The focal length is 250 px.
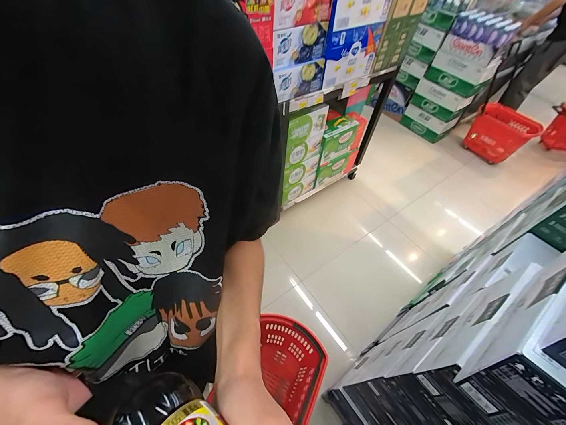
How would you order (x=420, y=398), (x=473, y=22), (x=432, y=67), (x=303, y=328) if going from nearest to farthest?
(x=420, y=398), (x=303, y=328), (x=473, y=22), (x=432, y=67)

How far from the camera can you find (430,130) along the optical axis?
6.433 feet

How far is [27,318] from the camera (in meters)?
0.194

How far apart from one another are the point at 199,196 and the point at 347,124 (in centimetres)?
129.3

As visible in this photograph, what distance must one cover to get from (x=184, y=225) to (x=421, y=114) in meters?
2.201

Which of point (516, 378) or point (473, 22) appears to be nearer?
point (516, 378)

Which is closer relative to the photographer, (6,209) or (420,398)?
(6,209)

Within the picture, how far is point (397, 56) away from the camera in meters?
1.139

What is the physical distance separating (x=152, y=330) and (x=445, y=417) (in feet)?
1.737

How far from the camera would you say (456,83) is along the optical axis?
1.649m

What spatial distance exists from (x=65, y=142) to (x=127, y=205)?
6.2 centimetres

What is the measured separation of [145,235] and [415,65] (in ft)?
7.296

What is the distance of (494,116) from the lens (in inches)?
70.96

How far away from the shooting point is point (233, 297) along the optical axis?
293 millimetres

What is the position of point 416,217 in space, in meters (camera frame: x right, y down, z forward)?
(0.930, 0.037, 1.711)

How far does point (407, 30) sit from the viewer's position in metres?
1.056

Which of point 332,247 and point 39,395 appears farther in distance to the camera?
point 332,247

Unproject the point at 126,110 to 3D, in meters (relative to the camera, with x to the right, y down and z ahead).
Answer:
(-0.110, -0.072, 0.173)

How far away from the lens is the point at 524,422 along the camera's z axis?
0.903ft

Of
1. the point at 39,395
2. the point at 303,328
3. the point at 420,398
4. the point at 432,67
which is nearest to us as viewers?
the point at 39,395

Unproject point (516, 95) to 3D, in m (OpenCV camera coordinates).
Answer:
(1.697, -0.847, 1.790)

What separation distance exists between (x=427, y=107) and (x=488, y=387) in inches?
80.97

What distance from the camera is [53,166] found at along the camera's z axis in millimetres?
160
